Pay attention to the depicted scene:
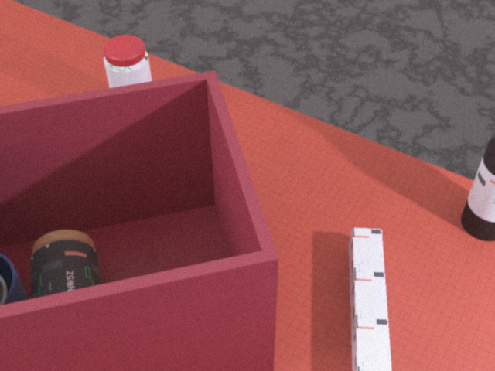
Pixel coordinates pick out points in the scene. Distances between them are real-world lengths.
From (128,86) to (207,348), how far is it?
291 mm

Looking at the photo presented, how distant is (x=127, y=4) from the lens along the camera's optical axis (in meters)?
2.84

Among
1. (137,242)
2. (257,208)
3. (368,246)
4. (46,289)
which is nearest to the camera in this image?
(257,208)

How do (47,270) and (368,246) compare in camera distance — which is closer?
(47,270)

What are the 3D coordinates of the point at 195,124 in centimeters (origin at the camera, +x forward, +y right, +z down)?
(78.8, -6.1, -7.0)

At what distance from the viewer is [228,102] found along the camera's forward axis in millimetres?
1042

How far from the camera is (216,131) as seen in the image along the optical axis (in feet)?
2.45

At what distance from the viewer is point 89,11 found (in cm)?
281.3

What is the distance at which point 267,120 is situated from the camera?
101.6 centimetres

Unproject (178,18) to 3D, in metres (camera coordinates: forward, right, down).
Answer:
(2.776, -0.283, -0.684)

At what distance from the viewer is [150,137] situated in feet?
2.58

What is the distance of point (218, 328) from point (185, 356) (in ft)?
0.18

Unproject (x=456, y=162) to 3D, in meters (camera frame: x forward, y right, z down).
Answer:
(2.237, 0.689, -0.075)

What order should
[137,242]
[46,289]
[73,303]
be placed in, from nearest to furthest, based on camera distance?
[73,303]
[46,289]
[137,242]

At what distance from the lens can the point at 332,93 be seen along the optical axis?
246.7cm

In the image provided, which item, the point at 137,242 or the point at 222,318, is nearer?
the point at 222,318

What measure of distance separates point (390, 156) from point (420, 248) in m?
0.16

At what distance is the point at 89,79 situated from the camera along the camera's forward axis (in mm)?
1080

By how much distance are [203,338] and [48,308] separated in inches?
6.39

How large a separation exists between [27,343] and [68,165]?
256mm

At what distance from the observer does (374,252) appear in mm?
806

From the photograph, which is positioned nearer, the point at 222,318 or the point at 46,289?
the point at 222,318

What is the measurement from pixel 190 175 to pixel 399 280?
0.29m
